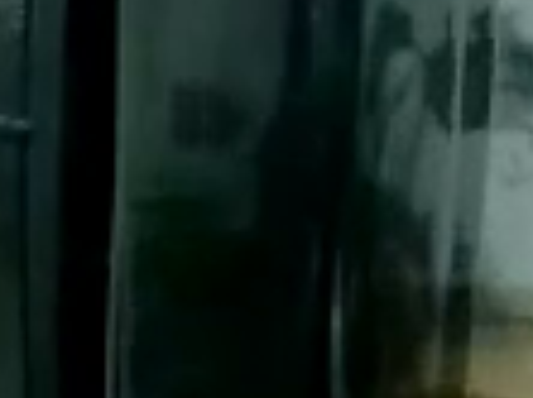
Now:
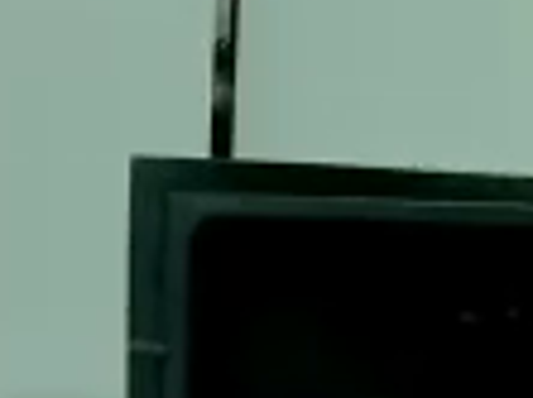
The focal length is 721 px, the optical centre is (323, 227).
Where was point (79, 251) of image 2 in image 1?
out of view
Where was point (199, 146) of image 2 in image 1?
out of view
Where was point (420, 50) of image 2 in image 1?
out of view
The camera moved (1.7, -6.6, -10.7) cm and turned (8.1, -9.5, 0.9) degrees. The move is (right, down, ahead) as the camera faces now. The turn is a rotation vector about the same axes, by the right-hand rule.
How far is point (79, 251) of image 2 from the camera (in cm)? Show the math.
Same point in image 1: out of view, so can't triangulate
Depth ≈ 104.1 cm
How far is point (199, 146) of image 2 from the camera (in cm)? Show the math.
Same point in image 1: out of view, so can't triangulate
Depth ≈ 108.0 cm
